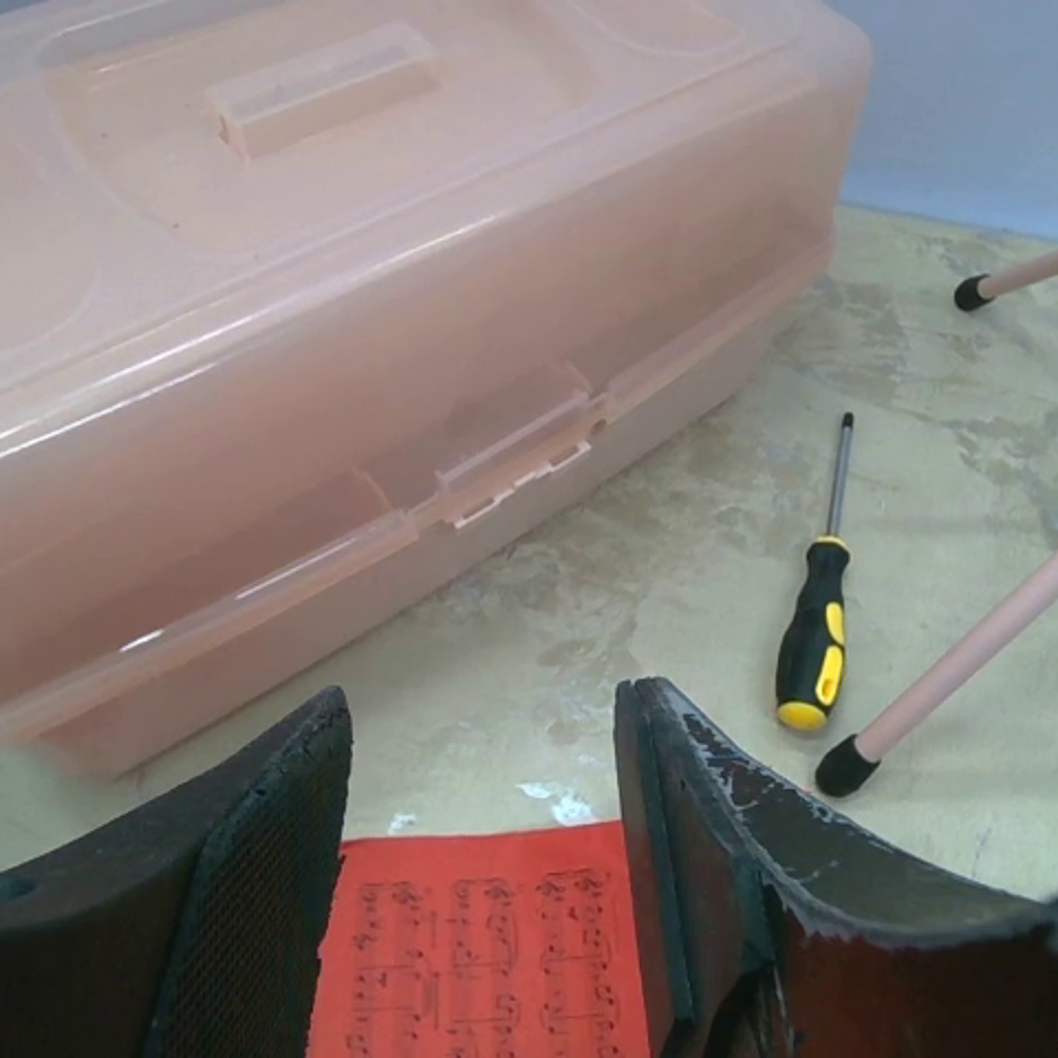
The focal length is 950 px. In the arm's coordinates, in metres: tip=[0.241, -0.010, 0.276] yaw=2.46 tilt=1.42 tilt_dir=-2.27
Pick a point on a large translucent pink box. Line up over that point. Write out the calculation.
Large translucent pink box: at (199, 296)
Spot straight below the gripper: (468, 981)
Error right in the picture ≈ -0.087 m
Error up in the picture ≈ 0.146 m
Picture right, in the arm's axes = (cos(yaw), sin(yaw)) = (cos(2.46), sin(2.46)) = (-0.777, 0.630)
Picture up, in the arm's axes = (-sin(yaw), cos(yaw)) = (-0.630, -0.777)
Move = error right · picture right + error up · picture up = -0.087 · (-0.777, 0.630) + 0.146 · (-0.630, -0.777) = (-0.024, -0.168) m
New position = tip + move = (0.241, -0.010) + (-0.024, -0.168) = (0.217, -0.178) m
Distance to move = √((-0.024)² + (-0.168)²) = 0.170 m
Lined up before moving (within 0.02 m)? 0.170 ≥ 0.02, so no
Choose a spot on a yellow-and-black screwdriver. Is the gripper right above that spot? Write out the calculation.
Yellow-and-black screwdriver: at (810, 673)
Spot straight below the gripper: (468, 981)
Error right in the picture ≈ 0.145 m
Error up in the picture ≈ 0.123 m
Picture right, in the arm's axes = (cos(yaw), sin(yaw)) = (cos(2.46), sin(2.46)) = (-0.777, 0.630)
Picture up, in the arm's axes = (-sin(yaw), cos(yaw)) = (-0.630, -0.777)
Move = error right · picture right + error up · picture up = 0.145 · (-0.777, 0.630) + 0.123 · (-0.630, -0.777) = (-0.190, -0.004) m
New position = tip + move = (0.241, -0.010) + (-0.190, -0.004) = (0.051, -0.014) m
Distance to move = √((-0.190)² + (-0.004)²) = 0.190 m
Lined up (within 0.02 m)? 0.190 ≥ 0.02, so no
